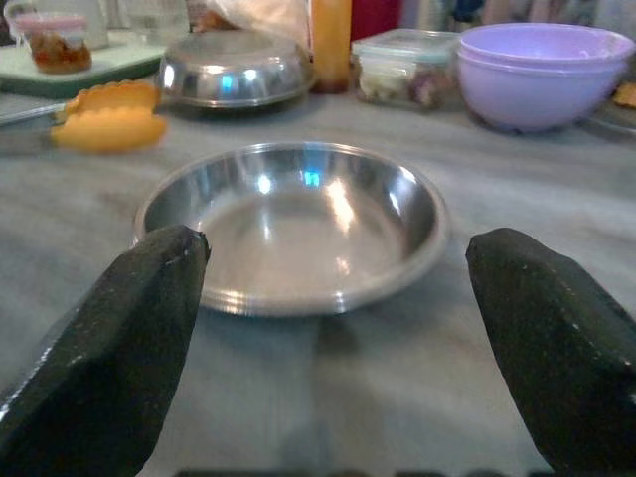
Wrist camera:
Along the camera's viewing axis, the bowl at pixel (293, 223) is 228 mm out.
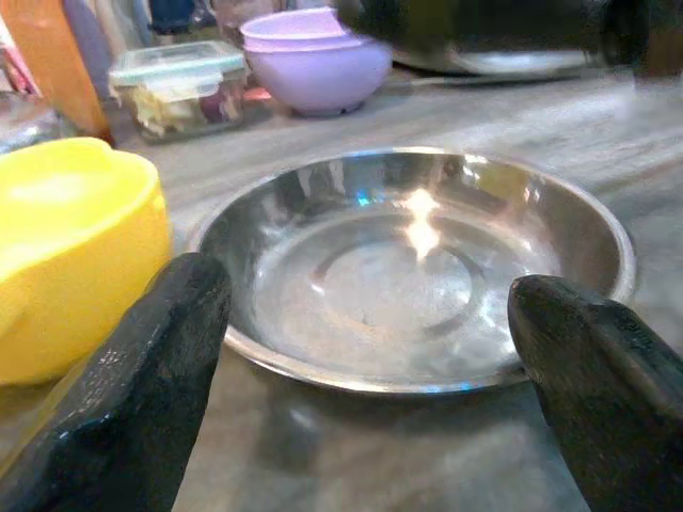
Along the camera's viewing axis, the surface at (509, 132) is 337 mm out.
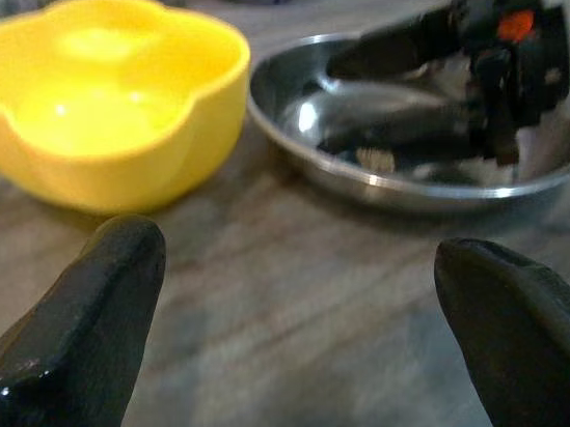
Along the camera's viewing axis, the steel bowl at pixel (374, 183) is 159 mm out.
